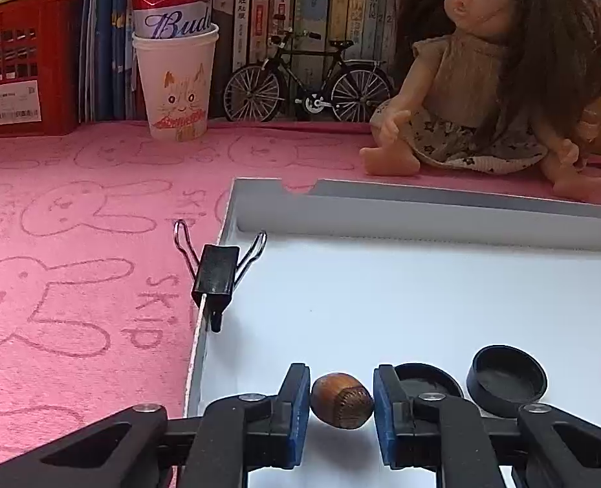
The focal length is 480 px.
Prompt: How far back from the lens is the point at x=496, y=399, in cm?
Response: Approx. 17.2cm

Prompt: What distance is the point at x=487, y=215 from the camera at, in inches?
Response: Approx. 11.1in

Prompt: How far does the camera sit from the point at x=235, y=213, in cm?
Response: Approx. 26.8cm

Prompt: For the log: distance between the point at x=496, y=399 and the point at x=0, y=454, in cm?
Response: Approx. 19.5cm

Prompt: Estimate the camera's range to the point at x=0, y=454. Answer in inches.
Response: Approx. 5.7in

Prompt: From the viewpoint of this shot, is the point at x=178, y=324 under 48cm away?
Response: Yes

